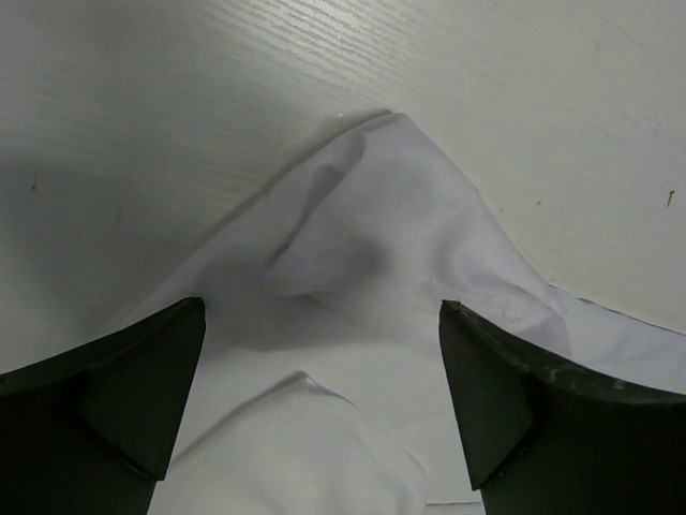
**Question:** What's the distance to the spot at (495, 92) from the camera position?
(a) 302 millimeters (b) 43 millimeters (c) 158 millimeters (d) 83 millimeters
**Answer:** c

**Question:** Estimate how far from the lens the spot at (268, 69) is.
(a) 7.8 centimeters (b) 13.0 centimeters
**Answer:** b

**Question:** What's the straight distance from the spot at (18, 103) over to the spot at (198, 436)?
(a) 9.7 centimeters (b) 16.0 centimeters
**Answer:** b

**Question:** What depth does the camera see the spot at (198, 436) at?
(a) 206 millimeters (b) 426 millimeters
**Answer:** a

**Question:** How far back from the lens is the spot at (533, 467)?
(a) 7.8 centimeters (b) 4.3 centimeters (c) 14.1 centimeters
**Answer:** a

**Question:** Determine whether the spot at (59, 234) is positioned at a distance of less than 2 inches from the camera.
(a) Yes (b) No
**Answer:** b

